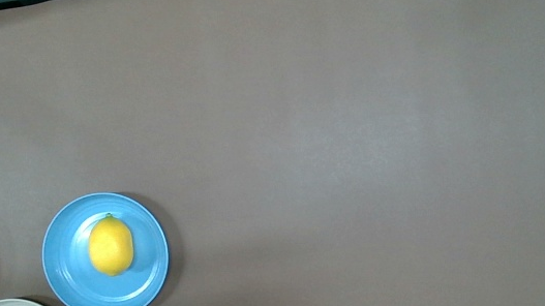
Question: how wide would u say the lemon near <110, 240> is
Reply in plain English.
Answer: It's about 5.9 cm across.

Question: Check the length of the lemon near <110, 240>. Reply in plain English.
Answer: It's about 9.1 cm long.

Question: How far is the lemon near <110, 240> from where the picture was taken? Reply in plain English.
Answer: Depth: 57.4 cm.

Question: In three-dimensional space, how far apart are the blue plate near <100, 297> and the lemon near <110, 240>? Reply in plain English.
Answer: I'd say 11.9 cm.

